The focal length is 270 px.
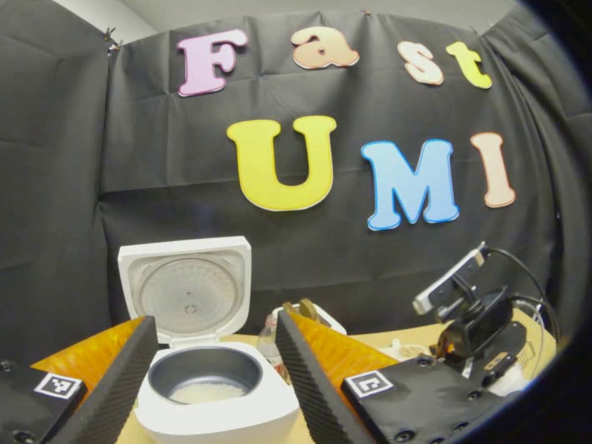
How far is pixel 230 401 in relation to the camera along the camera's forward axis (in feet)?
1.11

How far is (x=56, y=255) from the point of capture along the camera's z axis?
0.61 metres

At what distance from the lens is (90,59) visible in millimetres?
711

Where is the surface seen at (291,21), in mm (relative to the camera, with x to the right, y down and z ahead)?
(70, -1003, 880)

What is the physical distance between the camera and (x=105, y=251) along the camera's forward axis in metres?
0.86

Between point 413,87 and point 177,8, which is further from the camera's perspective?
point 177,8

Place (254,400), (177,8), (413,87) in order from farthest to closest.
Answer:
1. (177,8)
2. (413,87)
3. (254,400)

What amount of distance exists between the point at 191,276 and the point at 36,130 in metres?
0.79

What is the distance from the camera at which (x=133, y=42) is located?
0.86 metres

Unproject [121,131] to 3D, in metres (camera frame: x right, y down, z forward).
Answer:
(-0.694, -0.430, 0.858)

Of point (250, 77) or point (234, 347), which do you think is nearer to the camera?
point (234, 347)

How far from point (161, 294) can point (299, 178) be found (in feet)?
1.98

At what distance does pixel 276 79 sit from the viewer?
881mm

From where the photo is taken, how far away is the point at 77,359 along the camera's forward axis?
69mm

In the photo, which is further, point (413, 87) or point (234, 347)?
point (413, 87)

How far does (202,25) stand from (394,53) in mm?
896

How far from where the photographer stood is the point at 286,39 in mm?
881

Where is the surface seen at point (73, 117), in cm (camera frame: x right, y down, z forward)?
(-82.6, -46.3, 67.9)

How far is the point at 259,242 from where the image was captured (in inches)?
35.79

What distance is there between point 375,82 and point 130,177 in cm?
105.3

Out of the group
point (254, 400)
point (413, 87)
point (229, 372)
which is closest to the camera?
point (254, 400)

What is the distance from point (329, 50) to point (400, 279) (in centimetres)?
103.7

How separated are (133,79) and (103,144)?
379 mm
